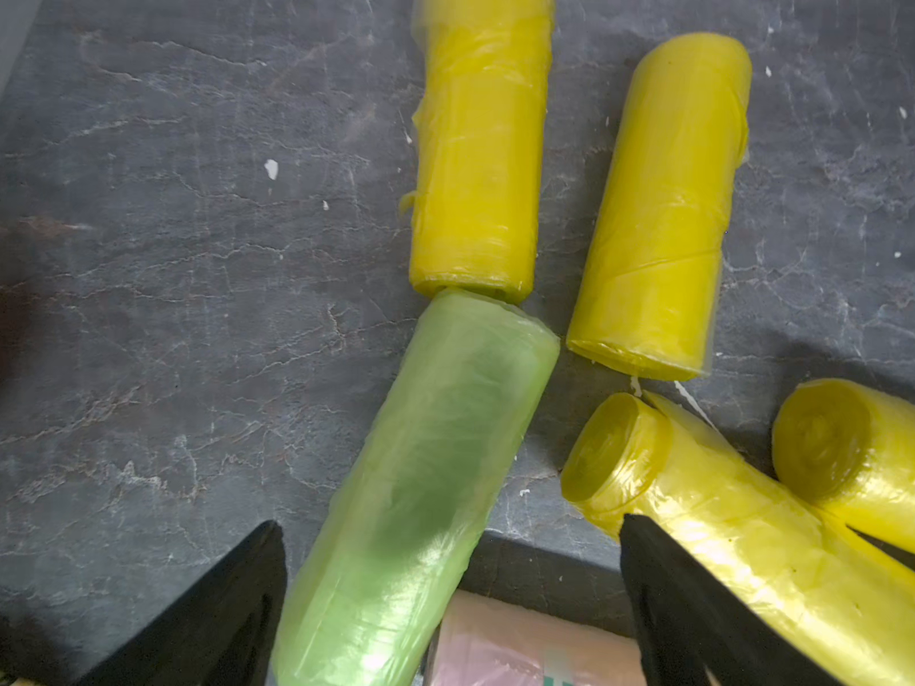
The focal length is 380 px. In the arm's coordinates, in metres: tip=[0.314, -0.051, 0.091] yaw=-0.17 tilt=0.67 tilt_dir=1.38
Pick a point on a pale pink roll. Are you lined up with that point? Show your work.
Pale pink roll: pixel (499, 644)
Going straight down, the gripper lands at: (453, 511)
Gap right in the image ≈ 0.015 m
Gap up in the image ≈ -0.041 m
Image right, in the arm's axes = (cos(yaw), sin(yaw)) = (cos(-0.17), sin(-0.17)) = (0.986, -0.169)
Image up, in the arm's axes = (-sin(yaw), cos(yaw)) = (0.169, 0.986)
Move = gap right * image right + gap up * image up = 0.015 * (0.986, -0.169) + (-0.041) * (0.169, 0.986) = (0.008, -0.043) m
Goal = tip + move = (0.314, -0.051) + (0.008, -0.043) = (0.322, -0.094) m
Distance to move = sqrt(0.008^2 + (-0.043)^2) = 0.044 m
Lined up (within 0.02 m)? 0.044 >= 0.02, so no
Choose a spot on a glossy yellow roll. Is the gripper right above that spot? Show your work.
Glossy yellow roll: pixel (644, 310)
Going straight down, the gripper lands at: (453, 511)
Gap right in the image ≈ 0.071 m
Gap up in the image ≈ 0.065 m
Image right, in the arm's axes = (cos(yaw), sin(yaw)) = (cos(-0.17), sin(-0.17)) = (0.986, -0.169)
Image up, in the arm's axes = (-sin(yaw), cos(yaw)) = (0.169, 0.986)
Move = gap right * image right + gap up * image up = 0.071 * (0.986, -0.169) + 0.065 * (0.169, 0.986) = (0.081, 0.052) m
Goal = tip + move = (0.314, -0.051) + (0.081, 0.052) = (0.395, 0.001) m
Distance to move = sqrt(0.081^2 + 0.052^2) = 0.096 m
Lined up (within 0.02 m)? 0.096 >= 0.02, so no
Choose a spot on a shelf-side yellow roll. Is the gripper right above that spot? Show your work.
Shelf-side yellow roll: pixel (484, 41)
Going straight down, the gripper lands at: (453, 511)
Gap right in the image ≈ 0.012 m
Gap up in the image ≈ 0.167 m
Image right, in the arm's axes = (cos(yaw), sin(yaw)) = (cos(-0.17), sin(-0.17)) = (0.986, -0.169)
Image up, in the arm's axes = (-sin(yaw), cos(yaw)) = (0.169, 0.986)
Move = gap right * image right + gap up * image up = 0.012 * (0.986, -0.169) + 0.167 * (0.169, 0.986) = (0.040, 0.163) m
Goal = tip + move = (0.314, -0.051) + (0.040, 0.163) = (0.354, 0.112) m
Distance to move = sqrt(0.040^2 + 0.163^2) = 0.168 m
Lined up (within 0.02 m)? 0.168 >= 0.02, so no
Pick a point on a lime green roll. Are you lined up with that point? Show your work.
Lime green roll: pixel (385, 565)
Going straight down, the gripper lands at: (453, 511)
Gap right in the image ≈ -0.023 m
Gap up in the image ≈ -0.016 m
Image right, in the arm's axes = (cos(yaw), sin(yaw)) = (cos(-0.17), sin(-0.17)) = (0.986, -0.169)
Image up, in the arm's axes = (-sin(yaw), cos(yaw)) = (0.169, 0.986)
Move = gap right * image right + gap up * image up = -0.023 * (0.986, -0.169) + (-0.016) * (0.169, 0.986) = (-0.025, -0.012) m
Goal = tip + move = (0.314, -0.051) + (-0.025, -0.012) = (0.289, -0.063) m
Distance to move = sqrt((-0.025)^2 + (-0.012)^2) = 0.028 m
Lined up (within 0.02 m)? 0.028 >= 0.02, so no
